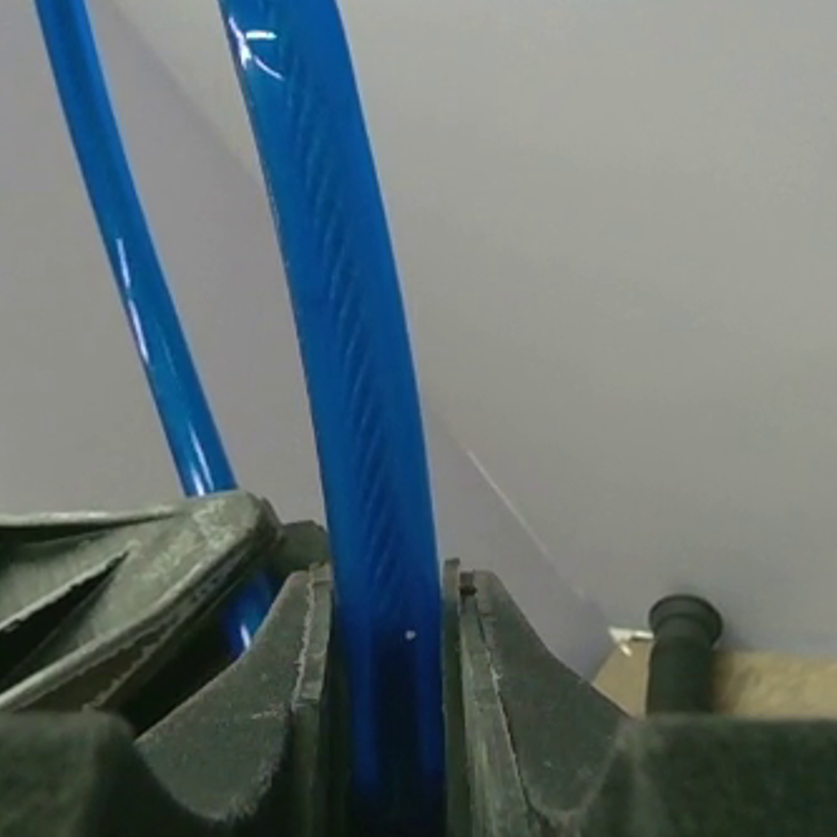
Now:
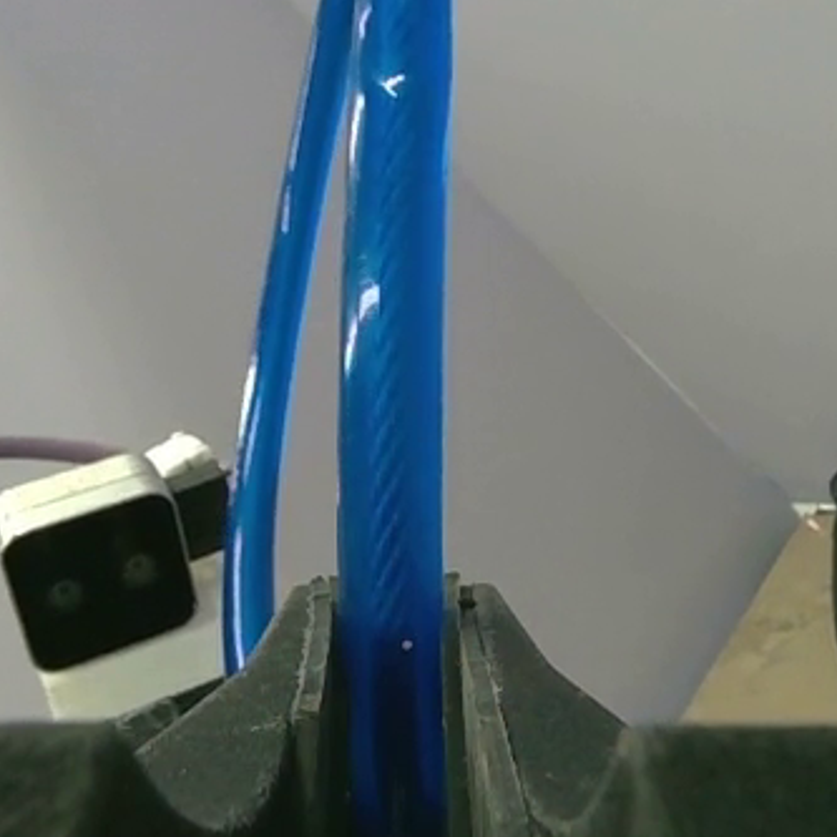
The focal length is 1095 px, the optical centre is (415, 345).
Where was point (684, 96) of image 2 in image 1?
[547, 222]
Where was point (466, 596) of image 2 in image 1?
on the gripper
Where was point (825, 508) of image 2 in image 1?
[641, 636]
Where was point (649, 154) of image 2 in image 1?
[507, 273]
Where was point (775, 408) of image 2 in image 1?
[601, 534]
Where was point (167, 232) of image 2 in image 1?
[6, 292]
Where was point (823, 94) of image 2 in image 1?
[678, 237]
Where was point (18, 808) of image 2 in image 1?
on the gripper
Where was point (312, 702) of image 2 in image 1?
on the gripper
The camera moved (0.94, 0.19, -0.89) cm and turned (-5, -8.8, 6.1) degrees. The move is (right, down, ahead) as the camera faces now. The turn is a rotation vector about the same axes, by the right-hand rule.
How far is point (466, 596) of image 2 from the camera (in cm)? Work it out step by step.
Same point in image 1: it moves with the camera, so can't triangulate
Depth ≈ 12.9 cm
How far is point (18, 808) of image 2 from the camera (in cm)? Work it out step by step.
Same point in image 1: it moves with the camera, so can't triangulate
Depth ≈ 3.2 cm
